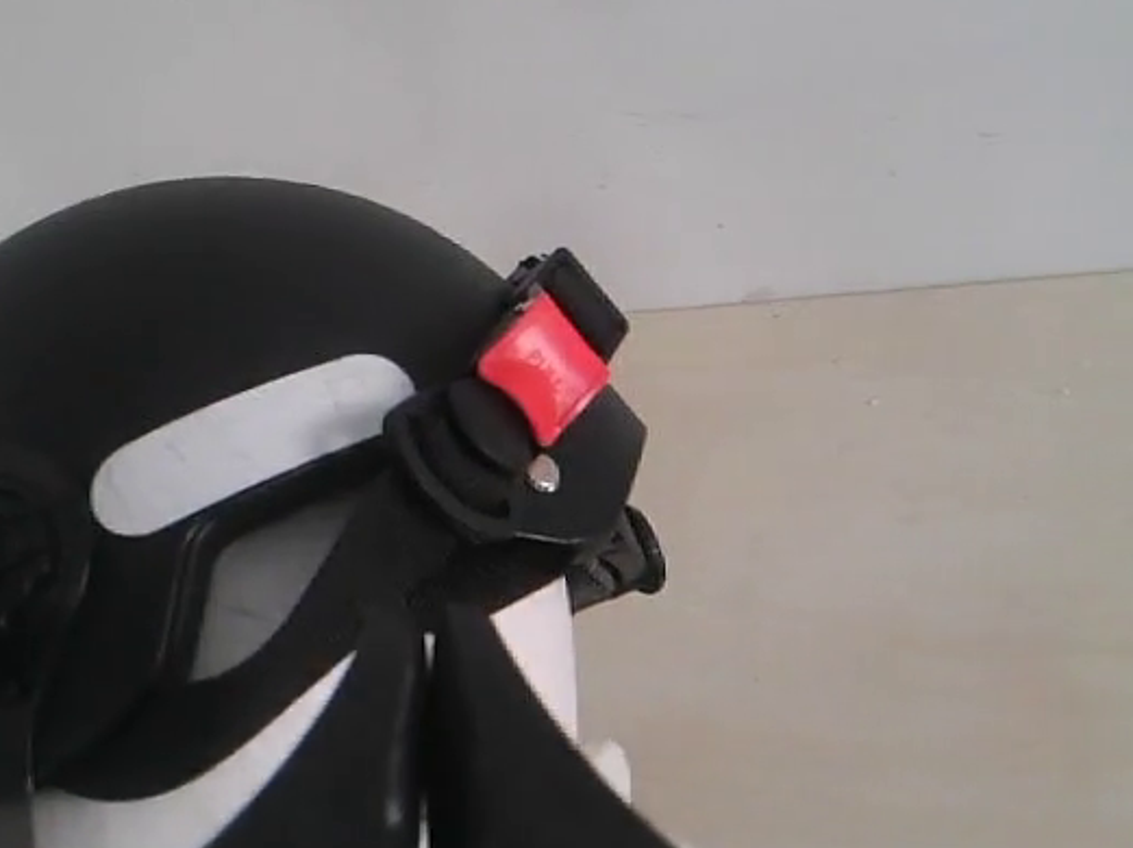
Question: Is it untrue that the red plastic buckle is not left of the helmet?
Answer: No

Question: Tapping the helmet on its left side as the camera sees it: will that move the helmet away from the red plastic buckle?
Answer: No

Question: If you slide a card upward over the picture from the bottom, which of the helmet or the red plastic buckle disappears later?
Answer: The red plastic buckle

